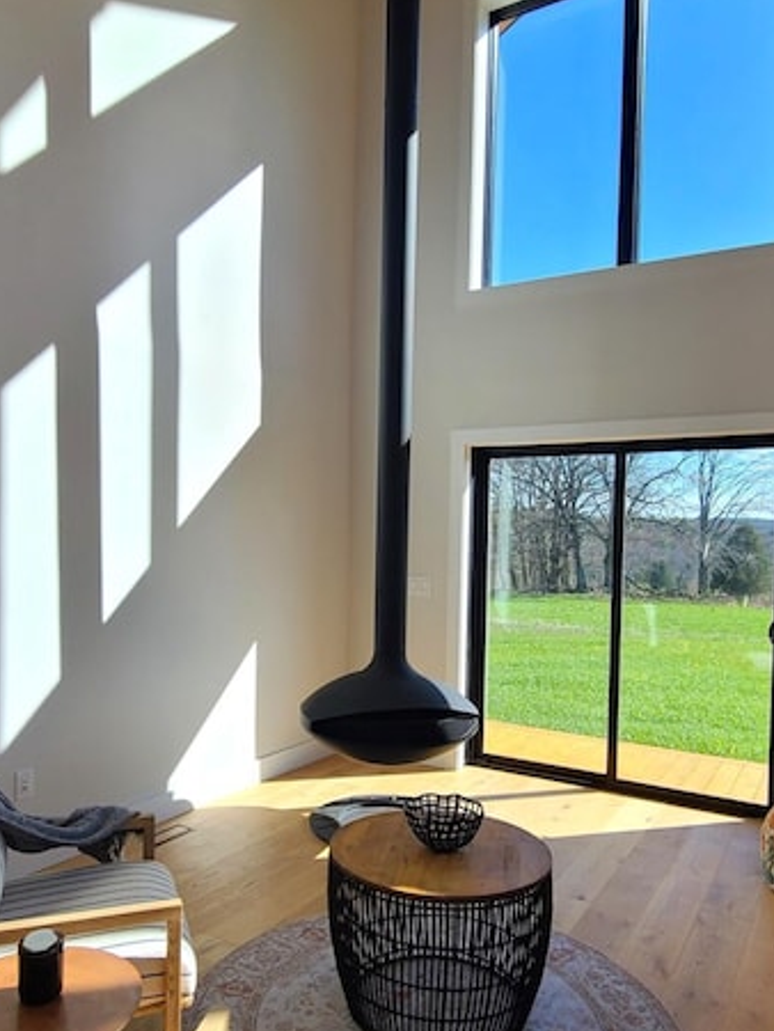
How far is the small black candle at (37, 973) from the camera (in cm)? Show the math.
Opposite edges: (40, 929), (40, 1009)
Real size: about 17.1 cm
Size in pixels = 1009 - 929 = 80 px
Focal length: about 810 px
Distance from the camera = focal length * real size / size in pixels = 810 * 17.1 / 80 = 173.1 cm
